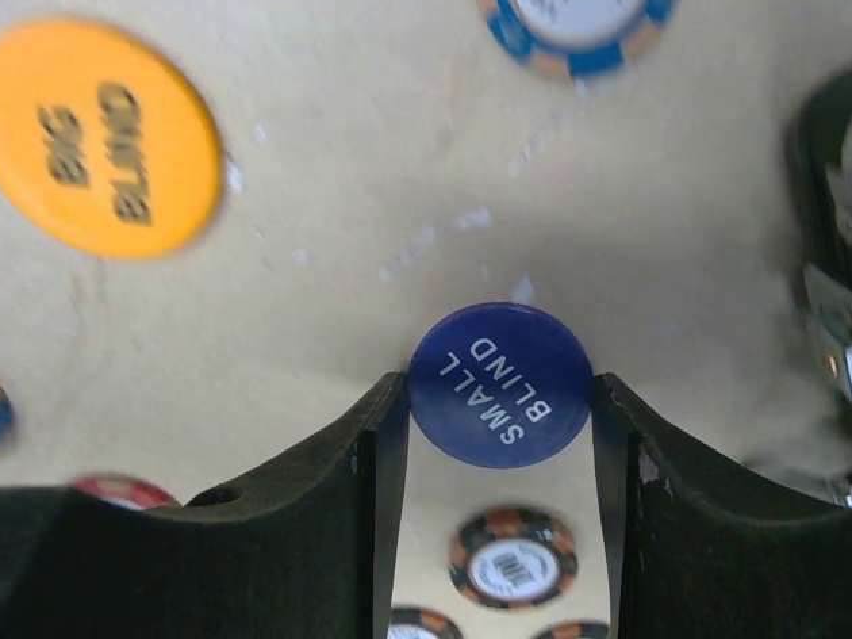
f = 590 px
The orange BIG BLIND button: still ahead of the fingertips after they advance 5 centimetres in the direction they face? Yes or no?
No.
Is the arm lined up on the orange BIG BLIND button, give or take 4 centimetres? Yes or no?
No.
